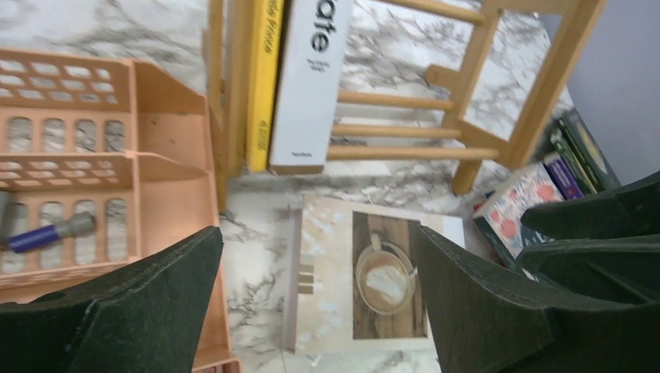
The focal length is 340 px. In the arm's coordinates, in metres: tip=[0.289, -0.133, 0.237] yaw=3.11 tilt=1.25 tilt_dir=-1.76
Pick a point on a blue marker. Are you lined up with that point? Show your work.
Blue marker: pixel (78, 225)
Spot straight below the gripper: (230, 278)
Gap right in the picture ≈ -0.133 m
Gap up in the picture ≈ 0.037 m
Picture right, in the arm's axes = (cos(yaw), sin(yaw)) = (cos(3.11), sin(3.11)) = (-1.000, 0.032)
Picture up, in the arm's axes = (-sin(yaw), cos(yaw)) = (-0.032, -1.000)
Move = gap right * picture right + gap up * picture up = -0.133 * (-1.000, 0.032) + 0.037 * (-0.032, -1.000) = (0.132, -0.041) m
Goal = tip + move = (0.289, -0.133) + (0.132, -0.041) = (0.421, -0.174) m
Distance to move = sqrt(0.132^2 + (-0.041)^2) = 0.138 m
Lined up (within 0.02 m)? 0.138 >= 0.02, so no
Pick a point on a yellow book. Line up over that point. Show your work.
Yellow book: pixel (265, 83)
Spot straight below the gripper: (230, 278)
Gap right in the picture ≈ -0.018 m, after correcting for the viewing angle (in raw pixels, the point is right of the landing spot)
Gap up in the picture ≈ 0.106 m
Picture right, in the arm's axes = (cos(yaw), sin(yaw)) = (cos(3.11), sin(3.11)) = (-1.000, 0.032)
Picture up, in the arm's axes = (-sin(yaw), cos(yaw)) = (-0.032, -1.000)
Move = gap right * picture right + gap up * picture up = -0.018 * (-1.000, 0.032) + 0.106 * (-0.032, -1.000) = (0.015, -0.107) m
Goal = tip + move = (0.289, -0.133) + (0.015, -0.107) = (0.304, -0.240) m
Distance to move = sqrt(0.015^2 + (-0.107)^2) = 0.108 m
Lined up before the move (within 0.02 m)? 0.108 >= 0.02, so no
